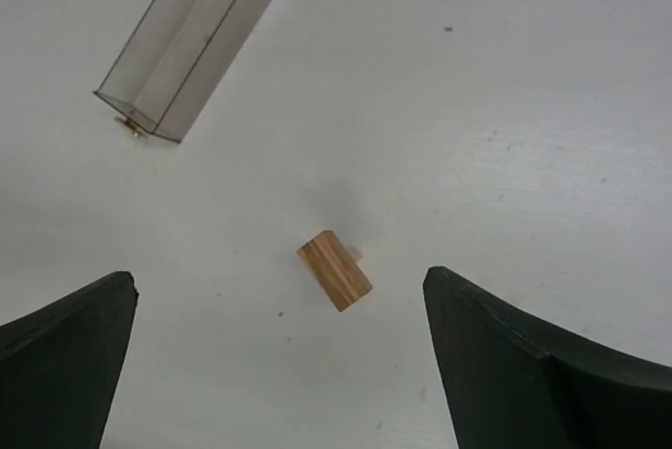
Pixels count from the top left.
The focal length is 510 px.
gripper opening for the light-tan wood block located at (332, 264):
1.3 inches
